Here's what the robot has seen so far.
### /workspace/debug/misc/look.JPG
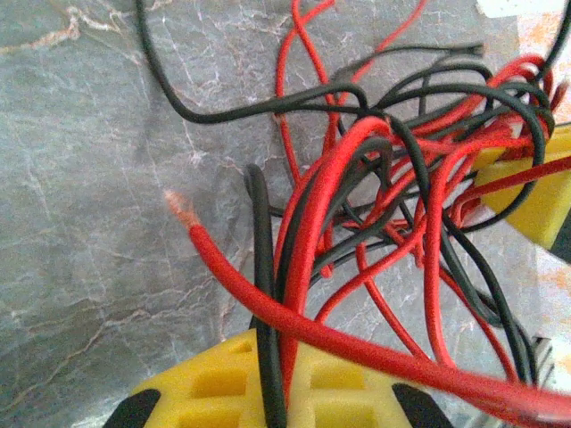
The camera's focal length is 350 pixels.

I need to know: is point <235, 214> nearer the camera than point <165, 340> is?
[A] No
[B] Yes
[A] No
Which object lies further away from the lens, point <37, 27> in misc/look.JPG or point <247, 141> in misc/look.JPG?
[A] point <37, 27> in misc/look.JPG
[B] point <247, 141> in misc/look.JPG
[B] point <247, 141> in misc/look.JPG
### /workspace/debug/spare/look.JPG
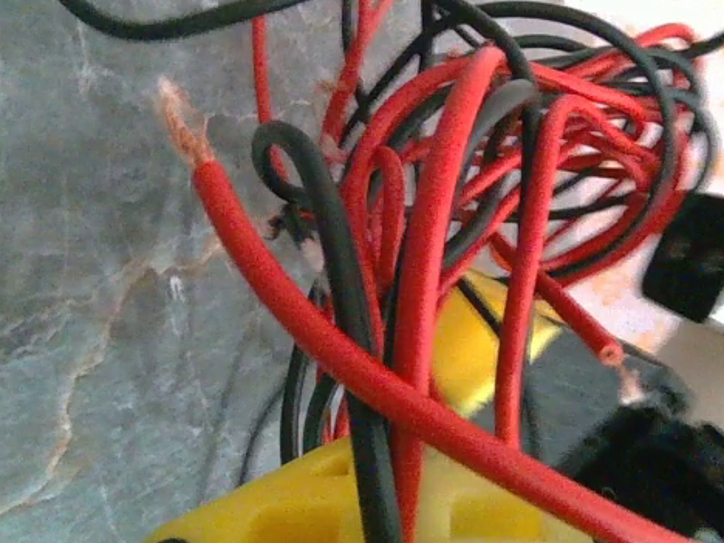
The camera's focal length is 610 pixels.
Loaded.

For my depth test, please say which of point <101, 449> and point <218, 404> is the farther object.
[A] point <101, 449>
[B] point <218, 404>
[B] point <218, 404>
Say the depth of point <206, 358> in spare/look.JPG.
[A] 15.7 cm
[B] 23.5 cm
[A] 15.7 cm
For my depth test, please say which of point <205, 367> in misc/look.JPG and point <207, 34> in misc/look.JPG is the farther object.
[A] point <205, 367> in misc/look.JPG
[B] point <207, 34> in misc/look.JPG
[B] point <207, 34> in misc/look.JPG
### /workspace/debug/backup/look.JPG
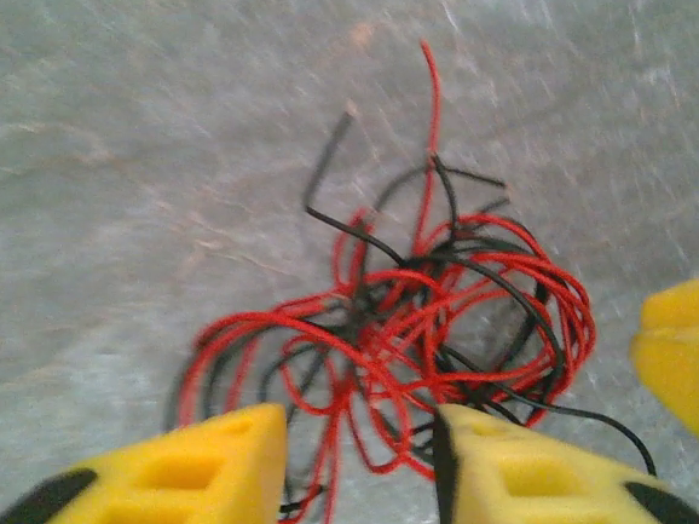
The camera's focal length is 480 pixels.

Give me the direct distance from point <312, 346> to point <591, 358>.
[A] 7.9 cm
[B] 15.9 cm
[B] 15.9 cm
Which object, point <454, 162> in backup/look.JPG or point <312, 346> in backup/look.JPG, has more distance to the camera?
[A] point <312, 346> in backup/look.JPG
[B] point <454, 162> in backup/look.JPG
[B] point <454, 162> in backup/look.JPG
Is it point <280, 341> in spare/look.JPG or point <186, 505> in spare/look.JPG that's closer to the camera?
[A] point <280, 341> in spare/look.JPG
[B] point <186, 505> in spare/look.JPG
[B] point <186, 505> in spare/look.JPG
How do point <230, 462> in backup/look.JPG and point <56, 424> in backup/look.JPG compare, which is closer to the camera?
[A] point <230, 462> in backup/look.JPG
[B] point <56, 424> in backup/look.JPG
[A] point <230, 462> in backup/look.JPG
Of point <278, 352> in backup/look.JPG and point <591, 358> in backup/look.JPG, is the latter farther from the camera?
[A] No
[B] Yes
[B] Yes
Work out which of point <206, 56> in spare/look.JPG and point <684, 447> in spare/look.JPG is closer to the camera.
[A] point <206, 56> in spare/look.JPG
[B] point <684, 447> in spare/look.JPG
[A] point <206, 56> in spare/look.JPG
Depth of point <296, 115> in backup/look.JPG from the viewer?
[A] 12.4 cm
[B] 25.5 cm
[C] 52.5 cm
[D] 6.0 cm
[B] 25.5 cm
